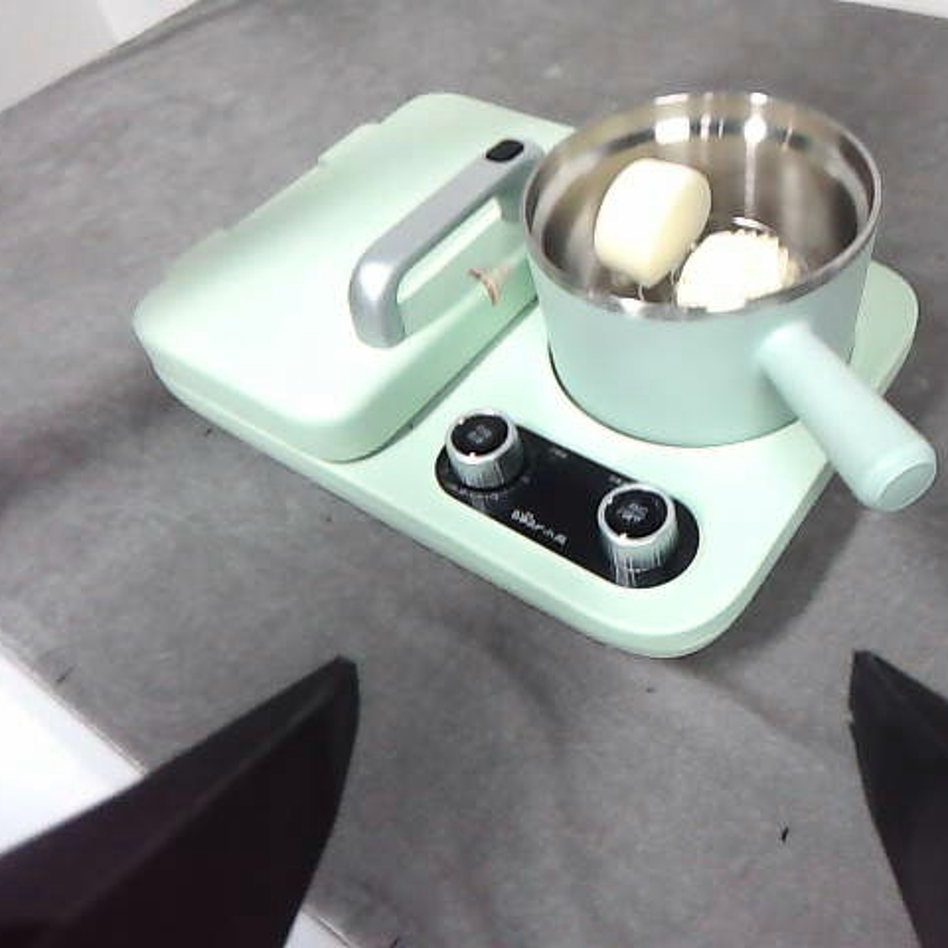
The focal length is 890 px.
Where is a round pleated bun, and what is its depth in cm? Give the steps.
Location: (735, 271)
Opposite edges: (676, 292), (783, 247)
Apparent span = √((783 - 676)² + (292 - 247)²) = 116 px
Physical span ≈ 5.6 cm
Depth = focal length · physical span / apparent span = 890 · 5.6 / 116 = 43.0 cm
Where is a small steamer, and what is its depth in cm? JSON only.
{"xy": [696, 366], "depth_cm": 36.8}
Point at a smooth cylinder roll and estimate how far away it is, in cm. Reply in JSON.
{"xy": [650, 218], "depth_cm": 41.6}
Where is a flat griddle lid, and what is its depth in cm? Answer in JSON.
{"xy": [291, 316], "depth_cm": 44.3}
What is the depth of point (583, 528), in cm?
38.6
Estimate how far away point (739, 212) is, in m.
0.44
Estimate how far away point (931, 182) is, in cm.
59.8
